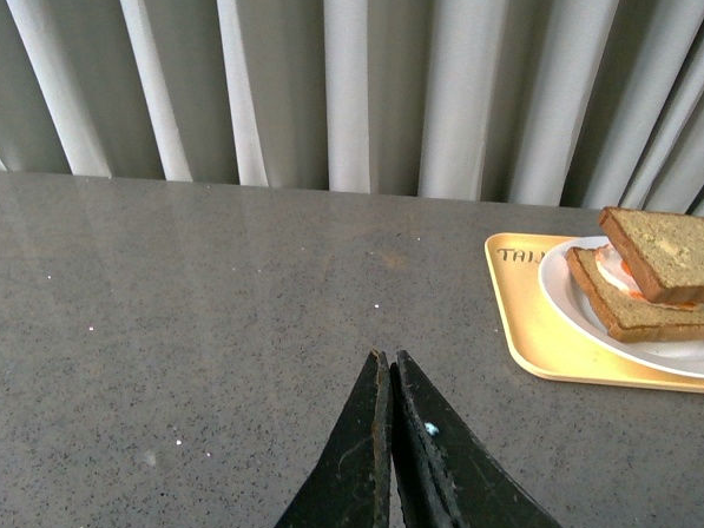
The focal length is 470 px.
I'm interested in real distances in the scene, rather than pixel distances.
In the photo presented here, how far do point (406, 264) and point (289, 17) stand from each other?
12.70 inches

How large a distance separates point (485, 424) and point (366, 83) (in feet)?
1.369

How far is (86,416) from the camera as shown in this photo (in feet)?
1.156

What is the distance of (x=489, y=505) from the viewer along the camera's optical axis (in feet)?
0.198

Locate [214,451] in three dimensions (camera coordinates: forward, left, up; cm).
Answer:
(32.9, 9.8, -13.3)

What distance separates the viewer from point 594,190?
0.641 metres

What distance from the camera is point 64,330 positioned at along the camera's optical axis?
43.3 centimetres

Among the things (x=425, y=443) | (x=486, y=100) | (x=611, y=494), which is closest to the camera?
(x=425, y=443)

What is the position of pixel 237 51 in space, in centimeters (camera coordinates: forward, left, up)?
(54.0, 13.3, 24.6)

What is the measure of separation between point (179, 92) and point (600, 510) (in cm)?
62.4

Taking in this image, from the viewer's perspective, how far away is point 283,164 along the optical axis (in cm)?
65.9

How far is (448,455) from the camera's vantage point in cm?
6.9

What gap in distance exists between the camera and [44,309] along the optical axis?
1.506 ft

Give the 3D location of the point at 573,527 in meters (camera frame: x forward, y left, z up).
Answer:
(0.291, -0.138, -0.164)

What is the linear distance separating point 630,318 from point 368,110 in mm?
379

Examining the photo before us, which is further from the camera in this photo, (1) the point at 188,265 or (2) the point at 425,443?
(1) the point at 188,265

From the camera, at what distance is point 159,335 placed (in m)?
0.429

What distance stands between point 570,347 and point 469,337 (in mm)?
88

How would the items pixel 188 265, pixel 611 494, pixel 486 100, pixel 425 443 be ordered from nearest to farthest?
pixel 425 443 < pixel 611 494 < pixel 188 265 < pixel 486 100

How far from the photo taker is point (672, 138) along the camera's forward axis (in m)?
0.565

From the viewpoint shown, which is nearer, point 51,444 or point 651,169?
point 51,444

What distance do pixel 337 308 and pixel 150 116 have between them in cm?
40.0

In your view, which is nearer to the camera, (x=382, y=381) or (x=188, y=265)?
(x=382, y=381)
